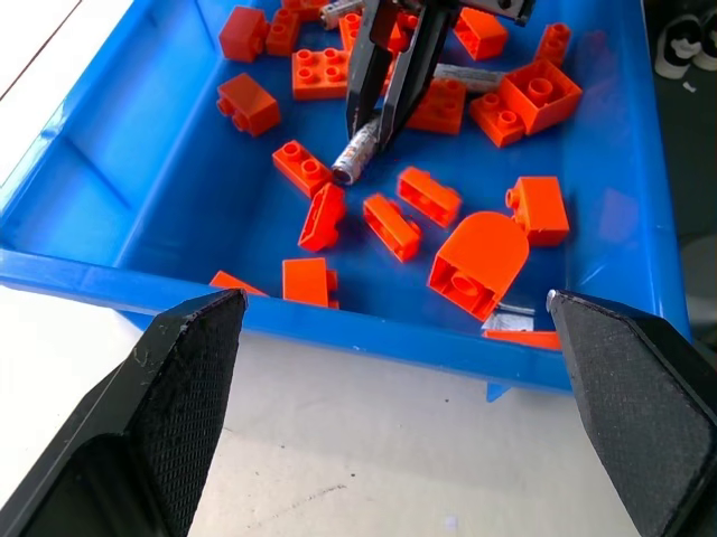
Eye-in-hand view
After rotating the image 360 degrees, is the battery at column 360, row 151 on the right or left of the orange brick at column 252, row 109?

Right.

Suppose this picture is shown in an ordinary, unmirrored preview. Does the orange brick at column 252, row 109 appear on the right or left side of the battery at column 360, row 151?

Left.

